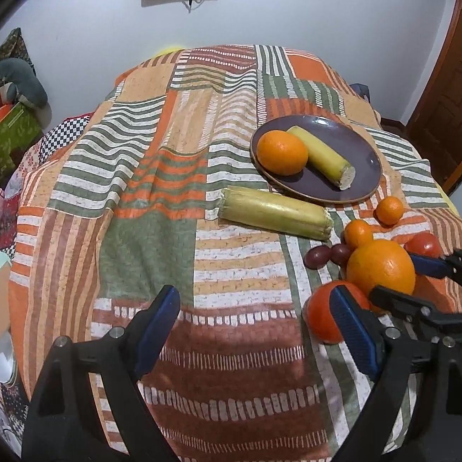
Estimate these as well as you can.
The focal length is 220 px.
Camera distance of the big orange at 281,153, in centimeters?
Its depth is about 23.5 cm.
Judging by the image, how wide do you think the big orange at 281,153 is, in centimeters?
6.2 cm wide.
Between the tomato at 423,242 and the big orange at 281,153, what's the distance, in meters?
0.192 m
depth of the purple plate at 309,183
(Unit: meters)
0.269 m from the camera.
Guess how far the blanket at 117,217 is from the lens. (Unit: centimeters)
The blanket at 117,217 sits about 20.7 cm away.
